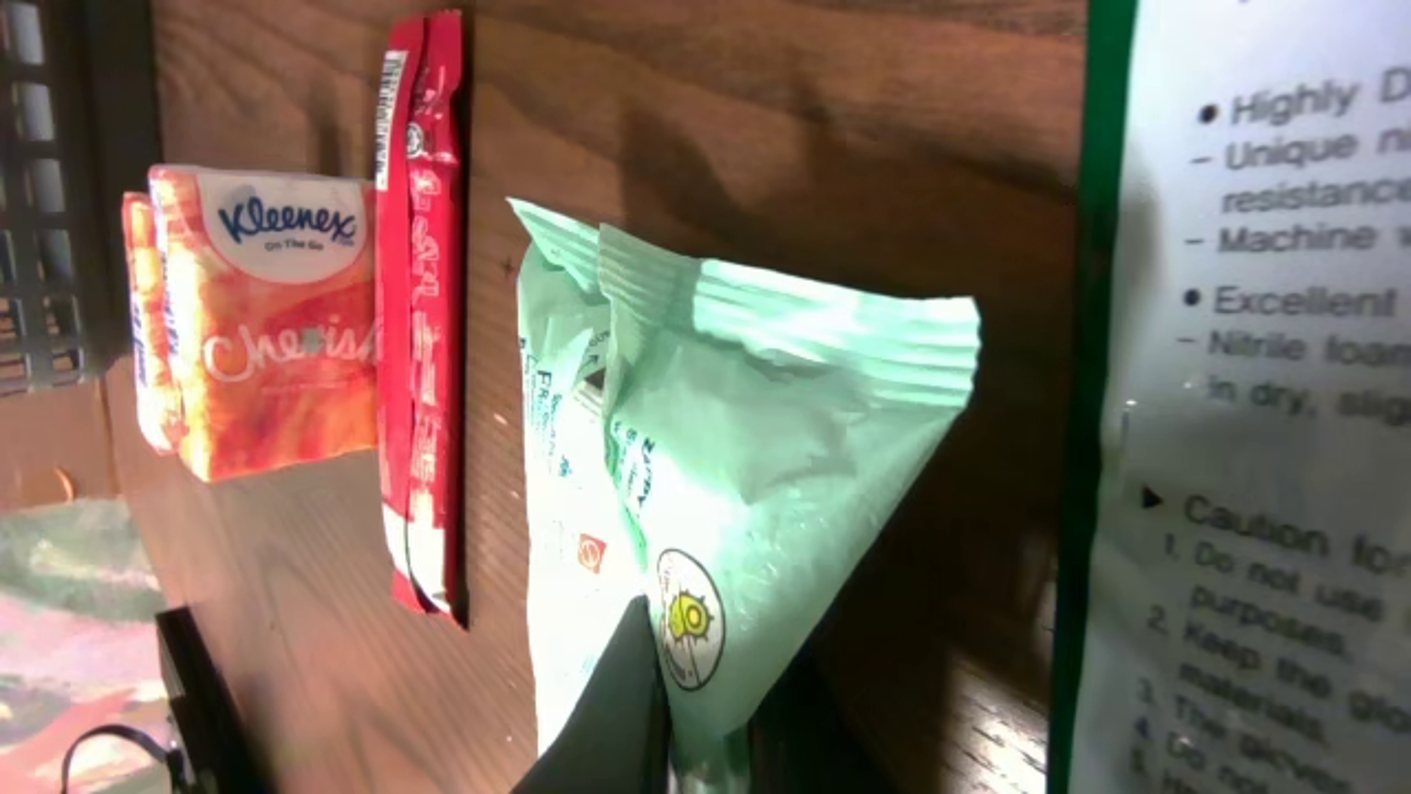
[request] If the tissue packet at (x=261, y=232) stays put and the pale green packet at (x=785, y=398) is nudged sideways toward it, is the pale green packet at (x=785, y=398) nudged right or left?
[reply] left
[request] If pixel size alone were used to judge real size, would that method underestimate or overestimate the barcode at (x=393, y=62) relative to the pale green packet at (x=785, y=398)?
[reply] underestimate
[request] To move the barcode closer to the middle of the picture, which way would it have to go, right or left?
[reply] right
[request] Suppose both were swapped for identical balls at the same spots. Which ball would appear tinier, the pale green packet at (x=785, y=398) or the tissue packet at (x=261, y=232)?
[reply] the tissue packet
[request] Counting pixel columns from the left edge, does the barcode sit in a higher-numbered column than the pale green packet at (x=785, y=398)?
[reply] no
